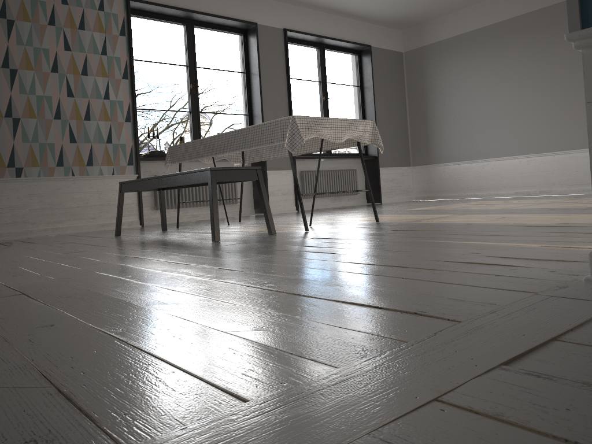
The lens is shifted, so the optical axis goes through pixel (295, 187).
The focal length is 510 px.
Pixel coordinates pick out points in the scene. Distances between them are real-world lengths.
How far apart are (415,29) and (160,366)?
885 centimetres

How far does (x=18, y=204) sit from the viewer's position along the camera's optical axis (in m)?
5.04

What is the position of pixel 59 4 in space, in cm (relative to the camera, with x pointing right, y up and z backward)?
(-249, 192, -539)

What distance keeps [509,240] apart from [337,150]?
4921cm

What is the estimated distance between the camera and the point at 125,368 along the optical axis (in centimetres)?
81

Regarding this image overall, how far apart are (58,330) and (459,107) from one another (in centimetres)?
795

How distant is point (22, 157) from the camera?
16.7 feet

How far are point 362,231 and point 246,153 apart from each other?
240cm

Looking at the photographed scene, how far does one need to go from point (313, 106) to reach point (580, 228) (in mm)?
47539

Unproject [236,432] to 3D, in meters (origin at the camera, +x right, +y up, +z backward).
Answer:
(-0.07, -0.27, -0.56)

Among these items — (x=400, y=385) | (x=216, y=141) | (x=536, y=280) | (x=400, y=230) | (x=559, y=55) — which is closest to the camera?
(x=400, y=385)

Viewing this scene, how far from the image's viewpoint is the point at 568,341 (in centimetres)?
80

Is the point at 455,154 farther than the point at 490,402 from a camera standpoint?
Yes

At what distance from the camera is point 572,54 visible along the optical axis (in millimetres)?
6873

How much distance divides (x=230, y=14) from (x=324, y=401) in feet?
21.9

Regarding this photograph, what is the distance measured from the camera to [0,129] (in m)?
4.98

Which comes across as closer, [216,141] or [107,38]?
[216,141]

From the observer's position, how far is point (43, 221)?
17.0ft

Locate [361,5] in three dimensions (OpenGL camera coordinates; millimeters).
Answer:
(980, 2711, -7638)

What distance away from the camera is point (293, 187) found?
23.9ft

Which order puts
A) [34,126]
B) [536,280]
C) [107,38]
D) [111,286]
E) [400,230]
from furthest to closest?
[107,38] > [34,126] > [400,230] > [111,286] > [536,280]

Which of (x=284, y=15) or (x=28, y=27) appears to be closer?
(x=28, y=27)

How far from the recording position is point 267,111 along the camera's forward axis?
278 inches
